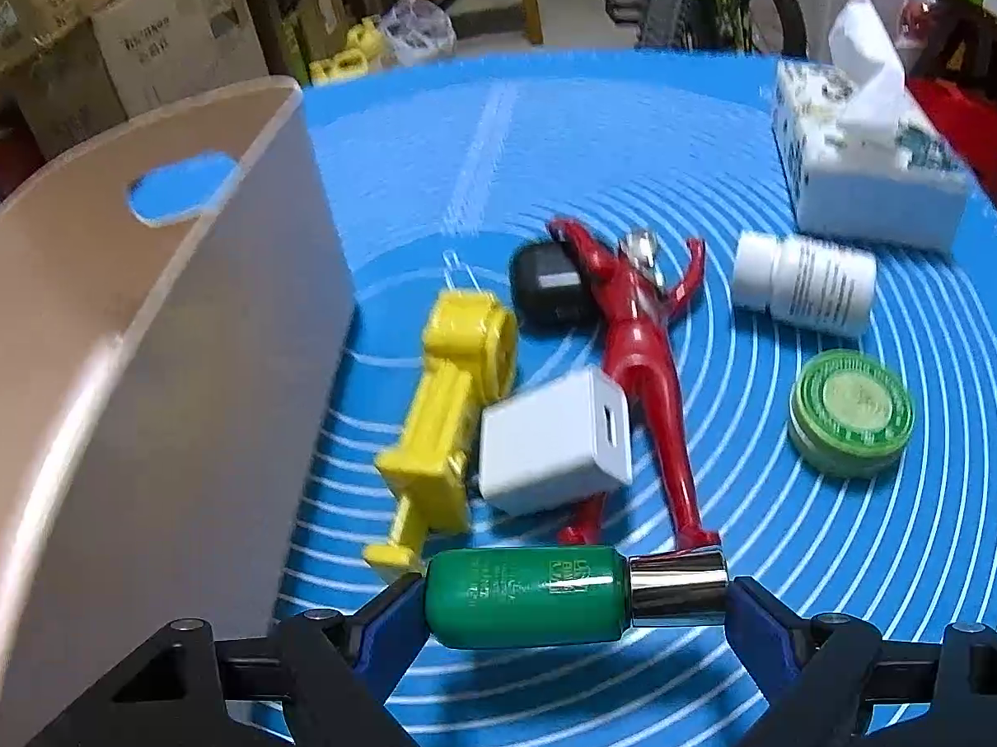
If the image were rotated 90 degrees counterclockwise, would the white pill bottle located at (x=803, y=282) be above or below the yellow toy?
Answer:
Above
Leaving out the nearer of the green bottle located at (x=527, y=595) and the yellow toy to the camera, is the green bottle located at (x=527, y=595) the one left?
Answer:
No
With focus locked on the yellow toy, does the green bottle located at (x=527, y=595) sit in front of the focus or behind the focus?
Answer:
In front of the focus
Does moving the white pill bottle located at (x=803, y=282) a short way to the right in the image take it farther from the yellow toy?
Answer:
Yes
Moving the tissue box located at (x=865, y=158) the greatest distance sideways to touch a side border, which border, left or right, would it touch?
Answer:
Left
